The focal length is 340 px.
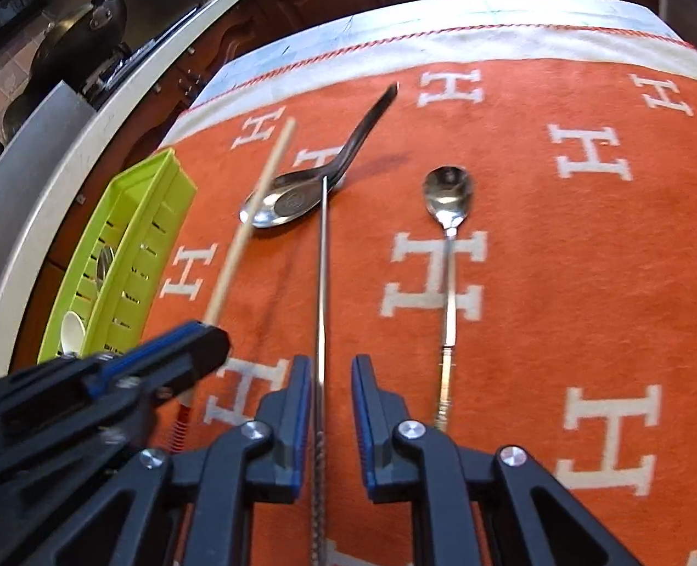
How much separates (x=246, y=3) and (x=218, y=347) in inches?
34.64

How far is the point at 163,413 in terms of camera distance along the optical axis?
0.579 ft

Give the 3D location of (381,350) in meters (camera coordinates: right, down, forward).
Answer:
(0.014, 0.030, 0.146)

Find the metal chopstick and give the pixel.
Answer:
(322, 284)

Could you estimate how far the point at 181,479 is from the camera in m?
0.062

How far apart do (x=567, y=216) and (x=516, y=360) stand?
0.075 metres

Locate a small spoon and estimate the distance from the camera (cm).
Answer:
[447,207], 15.7 cm

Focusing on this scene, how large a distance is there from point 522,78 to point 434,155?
0.338 ft

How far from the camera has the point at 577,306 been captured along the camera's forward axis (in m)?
0.118

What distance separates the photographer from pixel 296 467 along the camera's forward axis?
0.236ft

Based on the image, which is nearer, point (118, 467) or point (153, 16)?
point (118, 467)

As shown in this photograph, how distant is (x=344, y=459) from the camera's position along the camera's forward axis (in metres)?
0.129

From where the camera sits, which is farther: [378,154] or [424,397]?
[378,154]

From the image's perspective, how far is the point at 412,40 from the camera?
252 millimetres

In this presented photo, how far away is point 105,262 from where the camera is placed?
0.813 ft

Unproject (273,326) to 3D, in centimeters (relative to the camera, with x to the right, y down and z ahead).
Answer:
(-4.0, 2.3, 17.4)

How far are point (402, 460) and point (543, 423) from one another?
70mm

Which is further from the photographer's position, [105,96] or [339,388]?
[105,96]

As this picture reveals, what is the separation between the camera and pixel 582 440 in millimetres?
95
